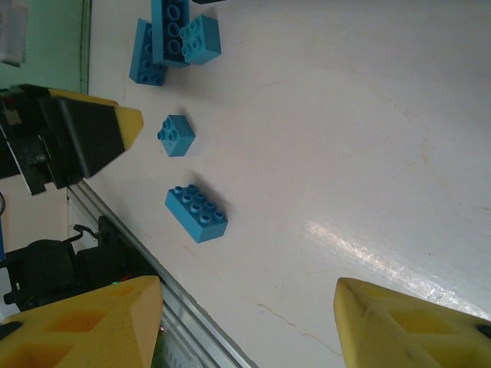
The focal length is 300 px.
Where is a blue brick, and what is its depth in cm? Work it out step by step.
Pixel: (198, 215)
Edges: (175, 188), (218, 237)
Size in the image = sqrt((218 - 175)^2 + (237 - 188)^2) = 65 px
Actual size ≈ 6.5 cm
Distance from the camera = focal length * actual size / size in the image = 300 * 6.5 / 65 = 30.0 cm
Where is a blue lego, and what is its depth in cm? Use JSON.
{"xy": [146, 72], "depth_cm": 32.9}
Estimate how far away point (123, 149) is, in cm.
24.0
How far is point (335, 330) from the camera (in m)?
0.220
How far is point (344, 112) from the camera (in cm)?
19.7
